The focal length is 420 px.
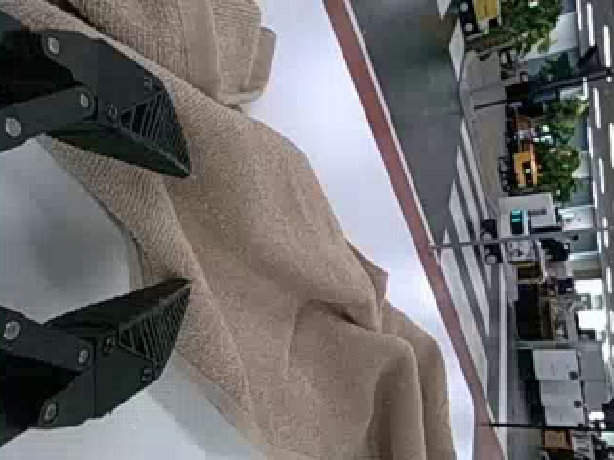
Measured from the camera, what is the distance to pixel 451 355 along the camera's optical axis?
717mm

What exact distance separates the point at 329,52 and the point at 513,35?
874.1 cm

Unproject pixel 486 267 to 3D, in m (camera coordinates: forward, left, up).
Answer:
(6.066, -2.701, -0.563)

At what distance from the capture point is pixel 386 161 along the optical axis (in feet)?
9.742

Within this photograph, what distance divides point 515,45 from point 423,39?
4252 millimetres

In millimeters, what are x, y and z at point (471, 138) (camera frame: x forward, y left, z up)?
(6451, -2625, 1458)

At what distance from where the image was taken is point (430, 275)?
3.523 m

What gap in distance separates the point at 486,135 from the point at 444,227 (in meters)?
4.637

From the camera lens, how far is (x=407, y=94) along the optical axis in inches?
147.00

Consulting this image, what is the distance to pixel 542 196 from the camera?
6.983m

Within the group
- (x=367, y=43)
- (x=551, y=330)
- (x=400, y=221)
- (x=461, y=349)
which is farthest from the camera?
(x=551, y=330)

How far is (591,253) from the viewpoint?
31.702ft

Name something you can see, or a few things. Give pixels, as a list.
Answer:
- towel [256,221]

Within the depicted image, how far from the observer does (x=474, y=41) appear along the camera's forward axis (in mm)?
7703

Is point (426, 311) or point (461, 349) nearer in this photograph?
point (426, 311)

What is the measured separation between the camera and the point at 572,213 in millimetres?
10686

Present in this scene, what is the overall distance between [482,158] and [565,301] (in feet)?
14.305

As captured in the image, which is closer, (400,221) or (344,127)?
(344,127)
